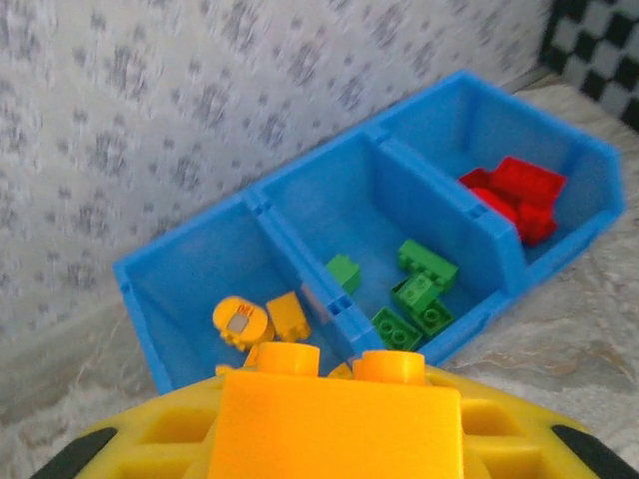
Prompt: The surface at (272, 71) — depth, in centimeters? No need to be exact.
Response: 43

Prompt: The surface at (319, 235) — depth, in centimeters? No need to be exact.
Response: 49

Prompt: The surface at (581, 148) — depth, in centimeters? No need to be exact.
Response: 39

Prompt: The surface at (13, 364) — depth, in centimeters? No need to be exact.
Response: 46

